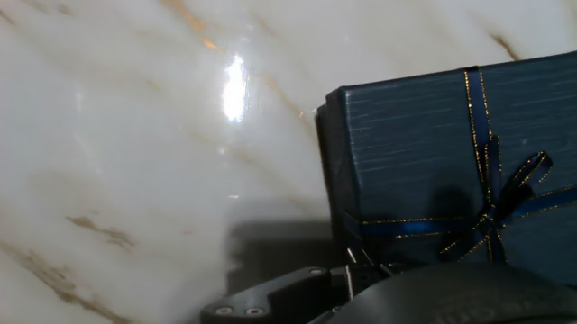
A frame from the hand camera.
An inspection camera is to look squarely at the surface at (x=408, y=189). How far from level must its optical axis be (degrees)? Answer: 80 deg
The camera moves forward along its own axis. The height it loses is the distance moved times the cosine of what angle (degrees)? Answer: 7 deg
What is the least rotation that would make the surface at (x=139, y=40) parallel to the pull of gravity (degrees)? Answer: 90 deg
